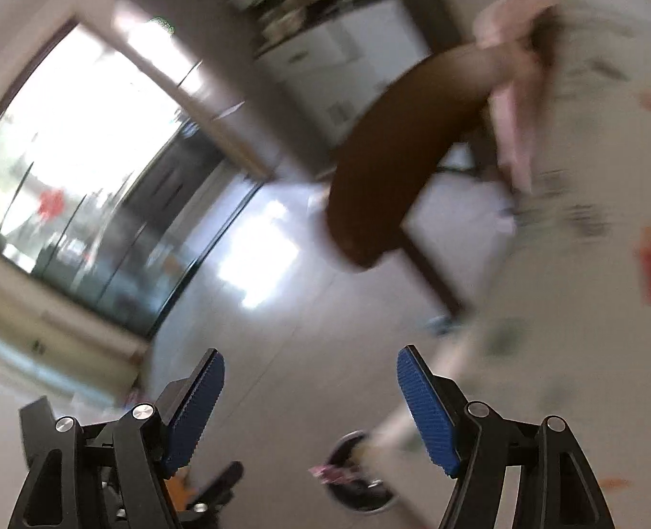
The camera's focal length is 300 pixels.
- point (272, 384) distance from lens: 117.8 cm
- point (240, 490) distance from lens: 94.0 cm
- point (541, 151) distance from lens: 25.8 cm
